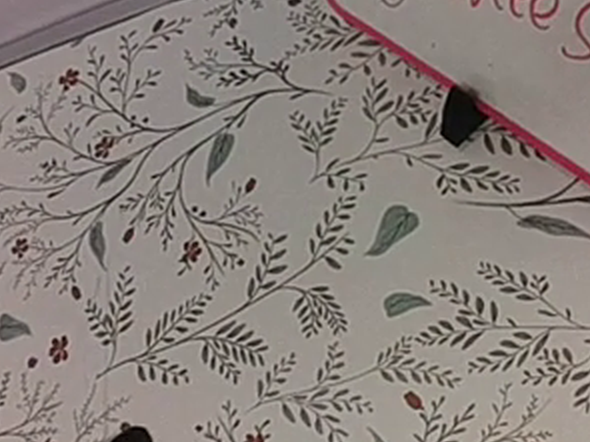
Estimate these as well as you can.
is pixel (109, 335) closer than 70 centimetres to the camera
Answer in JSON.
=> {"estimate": true}
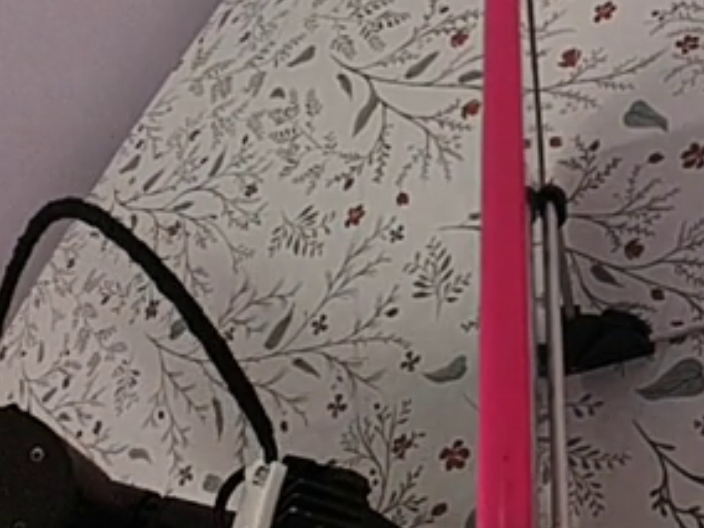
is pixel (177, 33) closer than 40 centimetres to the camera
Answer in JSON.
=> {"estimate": false}
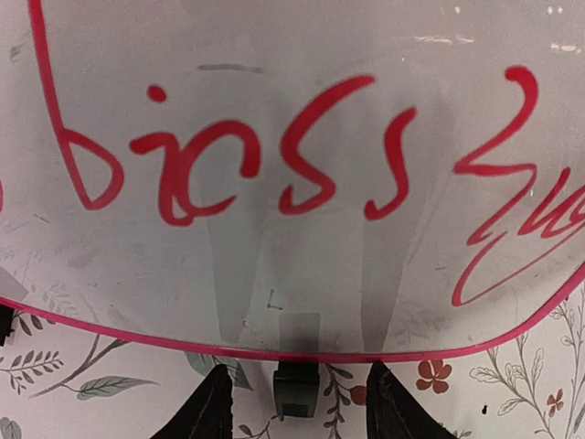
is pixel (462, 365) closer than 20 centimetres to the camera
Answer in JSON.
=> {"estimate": true}
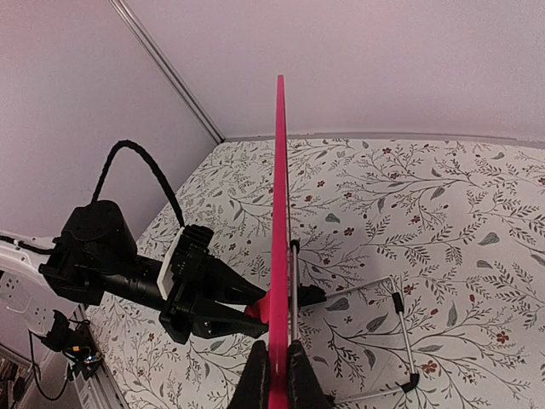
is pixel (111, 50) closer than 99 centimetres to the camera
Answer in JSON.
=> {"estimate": true}
